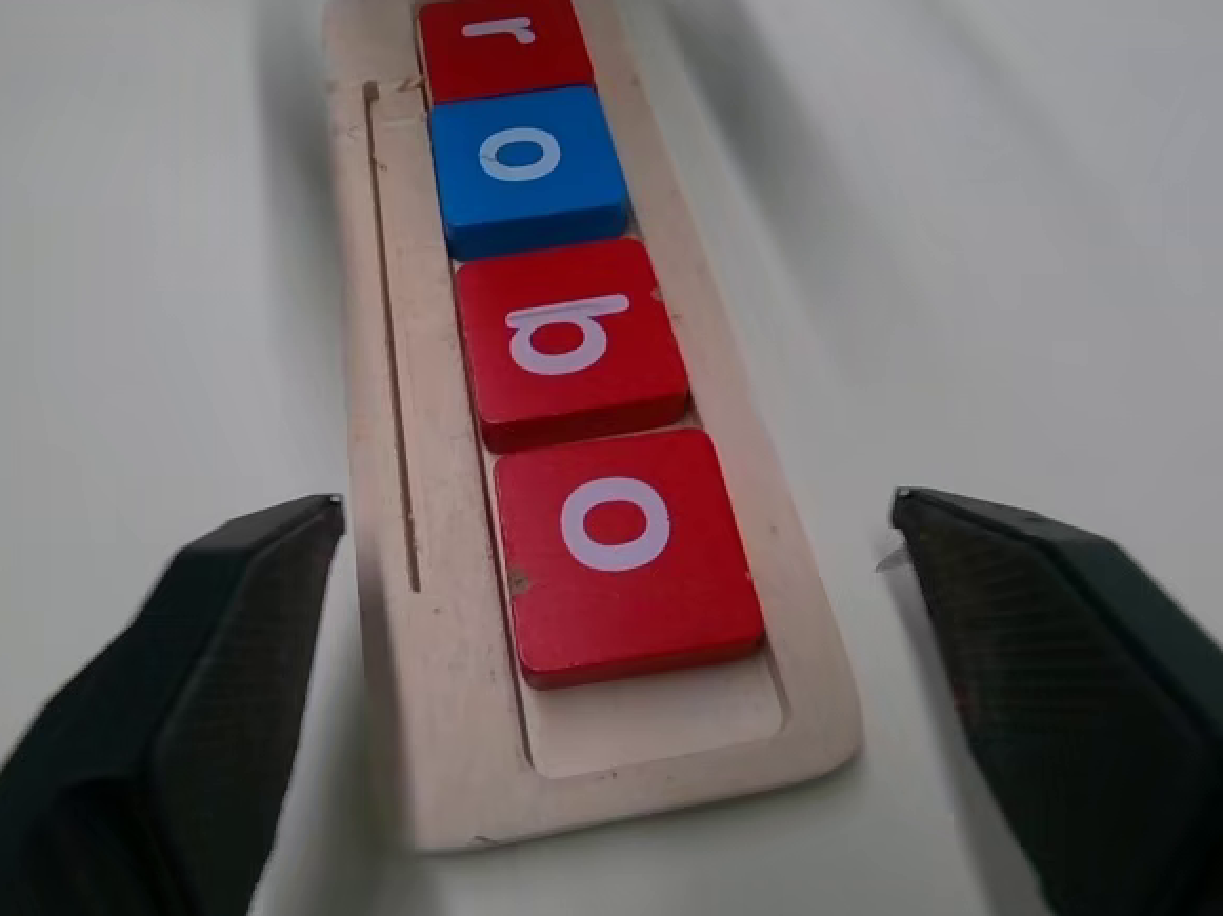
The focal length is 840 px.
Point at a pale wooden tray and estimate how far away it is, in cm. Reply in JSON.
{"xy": [495, 759], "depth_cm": 10.1}
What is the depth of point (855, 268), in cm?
15.1
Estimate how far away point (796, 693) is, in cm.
10.3
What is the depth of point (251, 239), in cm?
16.3
